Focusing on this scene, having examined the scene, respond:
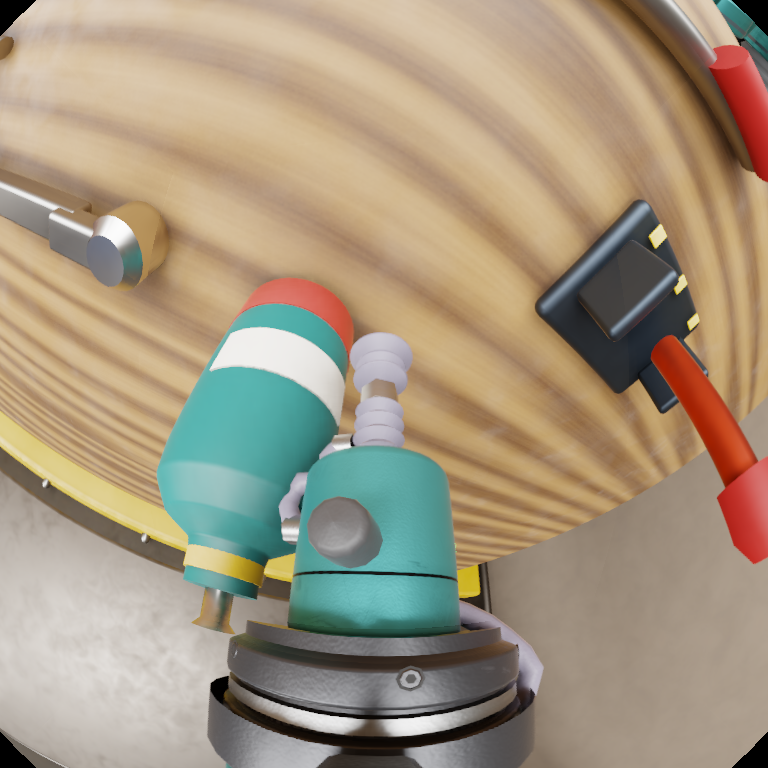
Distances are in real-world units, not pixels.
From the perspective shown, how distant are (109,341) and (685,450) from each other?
714 mm

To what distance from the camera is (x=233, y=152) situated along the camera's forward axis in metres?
0.110

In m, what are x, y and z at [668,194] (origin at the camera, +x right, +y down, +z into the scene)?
(0.168, -0.112, 0.104)

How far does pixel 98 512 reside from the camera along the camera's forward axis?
1.936ft

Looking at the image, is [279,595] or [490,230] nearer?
[490,230]

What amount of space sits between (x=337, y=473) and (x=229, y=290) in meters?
0.149

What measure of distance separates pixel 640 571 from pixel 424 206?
2.157m

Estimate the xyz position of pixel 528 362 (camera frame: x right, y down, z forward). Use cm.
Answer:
(10.1, -1.5, 20.2)

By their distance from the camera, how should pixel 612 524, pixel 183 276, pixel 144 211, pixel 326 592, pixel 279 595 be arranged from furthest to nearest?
pixel 612 524
pixel 279 595
pixel 183 276
pixel 144 211
pixel 326 592

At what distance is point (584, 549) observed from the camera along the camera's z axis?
1563 mm

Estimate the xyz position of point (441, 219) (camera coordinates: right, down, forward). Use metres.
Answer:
(0.028, -0.081, 0.138)

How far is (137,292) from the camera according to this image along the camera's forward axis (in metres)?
0.161

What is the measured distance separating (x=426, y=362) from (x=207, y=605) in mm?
180

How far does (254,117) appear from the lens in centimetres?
9.8

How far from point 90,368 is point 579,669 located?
2.498 metres

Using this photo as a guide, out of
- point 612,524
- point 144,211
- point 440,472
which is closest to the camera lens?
point 440,472

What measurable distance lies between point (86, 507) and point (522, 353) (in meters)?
1.112

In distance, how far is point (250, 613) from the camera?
69.3 centimetres

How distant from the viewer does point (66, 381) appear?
226 mm

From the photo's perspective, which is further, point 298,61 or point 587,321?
point 587,321

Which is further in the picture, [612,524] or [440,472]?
[612,524]

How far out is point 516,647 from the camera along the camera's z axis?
1.66 inches

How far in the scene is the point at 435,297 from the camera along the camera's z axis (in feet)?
0.559
